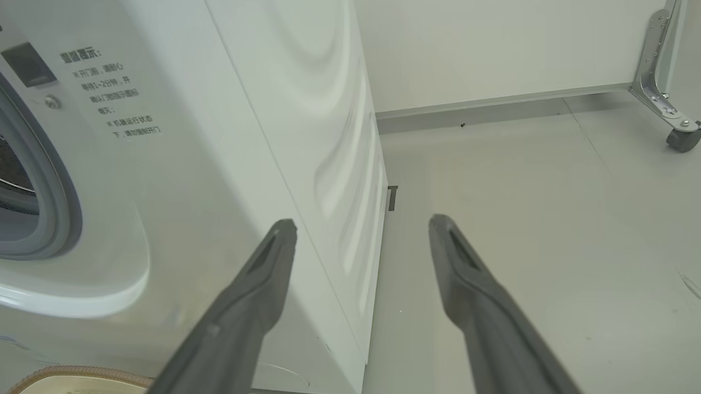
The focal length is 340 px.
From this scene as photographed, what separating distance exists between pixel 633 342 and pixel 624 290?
0.078m

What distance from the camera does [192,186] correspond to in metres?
0.199

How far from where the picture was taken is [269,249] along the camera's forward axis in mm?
96

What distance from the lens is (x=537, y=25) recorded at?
2.150 ft

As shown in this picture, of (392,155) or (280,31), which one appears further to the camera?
(392,155)

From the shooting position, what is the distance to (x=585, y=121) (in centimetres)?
75.9

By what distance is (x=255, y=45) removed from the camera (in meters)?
0.220

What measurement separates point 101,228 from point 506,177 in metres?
0.667

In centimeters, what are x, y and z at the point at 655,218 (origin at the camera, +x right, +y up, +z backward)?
(51.3, -3.6, -53.8)

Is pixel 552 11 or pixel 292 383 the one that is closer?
pixel 292 383

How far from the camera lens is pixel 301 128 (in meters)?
0.290

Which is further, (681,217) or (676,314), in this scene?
(681,217)

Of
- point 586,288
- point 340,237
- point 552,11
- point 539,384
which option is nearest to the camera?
point 539,384

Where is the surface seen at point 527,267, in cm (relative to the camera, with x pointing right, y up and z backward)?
(28.2, -11.3, -53.0)

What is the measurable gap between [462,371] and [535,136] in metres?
0.564

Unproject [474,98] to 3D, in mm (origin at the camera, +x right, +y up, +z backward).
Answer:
(291, 233, -776)

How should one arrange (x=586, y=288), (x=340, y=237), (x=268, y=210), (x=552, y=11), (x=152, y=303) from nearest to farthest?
(x=268, y=210), (x=152, y=303), (x=340, y=237), (x=586, y=288), (x=552, y=11)

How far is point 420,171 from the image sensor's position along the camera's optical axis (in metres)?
0.760

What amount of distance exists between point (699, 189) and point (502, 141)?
363 mm

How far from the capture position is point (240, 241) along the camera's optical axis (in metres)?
0.228

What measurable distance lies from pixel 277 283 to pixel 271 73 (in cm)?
19.2

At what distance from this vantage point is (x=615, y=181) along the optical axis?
0.614m

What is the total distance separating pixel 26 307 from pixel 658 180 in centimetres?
97.7
